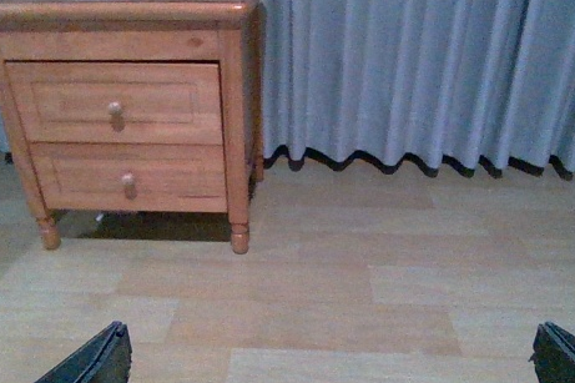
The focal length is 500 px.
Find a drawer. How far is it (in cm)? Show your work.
Position in the image: (95, 102)
Edges: (15, 101), (219, 104)
Apparent span = sqrt((219 - 15)**2 + (104 - 101)**2) = 204 px
Actual span ~ 37.3 cm
Depth = focal length * actual span / apparent span = 500 * 37.3 / 204 = 91.4 cm
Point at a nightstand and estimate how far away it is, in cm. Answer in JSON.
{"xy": [129, 86], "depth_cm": 86.7}
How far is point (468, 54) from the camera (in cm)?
119.7
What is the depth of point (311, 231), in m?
1.168
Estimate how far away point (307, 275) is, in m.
1.029
